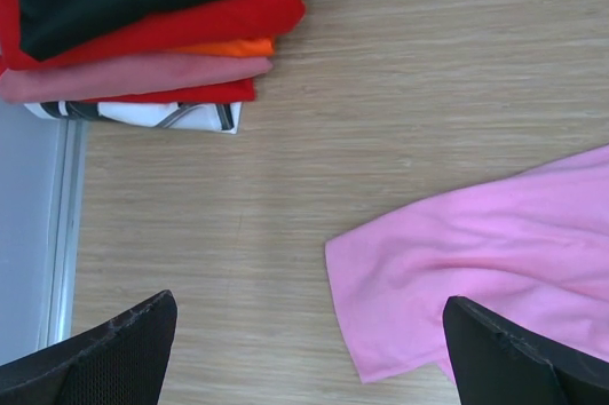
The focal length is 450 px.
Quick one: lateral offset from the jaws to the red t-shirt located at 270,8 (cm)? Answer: left: 3.6
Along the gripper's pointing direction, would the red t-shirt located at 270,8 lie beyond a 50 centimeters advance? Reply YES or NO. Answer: NO.
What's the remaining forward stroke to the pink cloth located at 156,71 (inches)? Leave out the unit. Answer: 11.2
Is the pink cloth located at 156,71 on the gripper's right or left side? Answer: left
